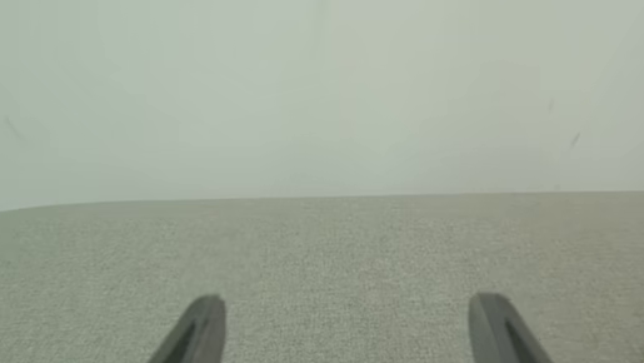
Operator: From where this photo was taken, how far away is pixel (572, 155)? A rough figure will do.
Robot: Approximately 68 cm.
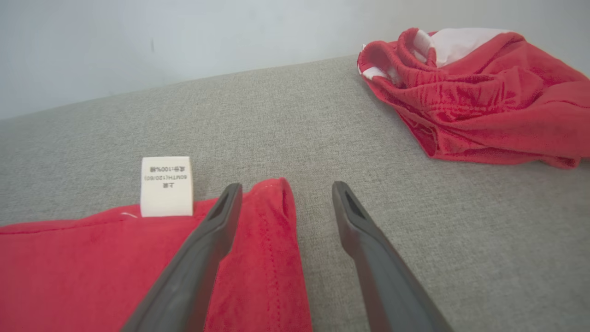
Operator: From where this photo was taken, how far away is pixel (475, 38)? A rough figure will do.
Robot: Approximately 19 cm.
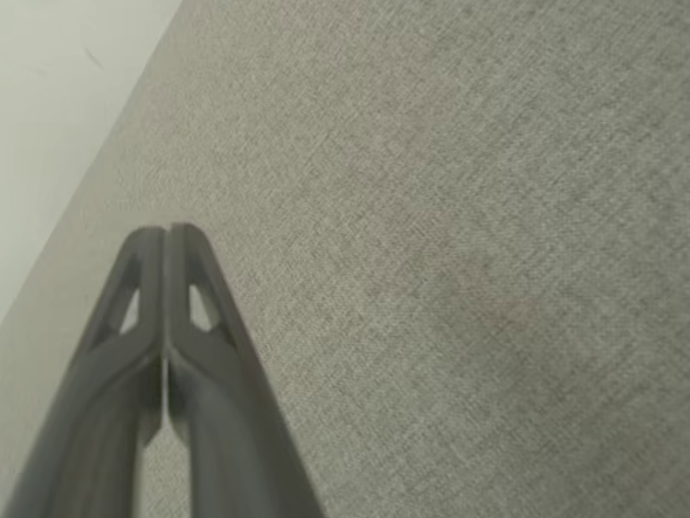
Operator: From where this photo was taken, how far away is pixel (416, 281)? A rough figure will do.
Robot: Approximately 19 cm.
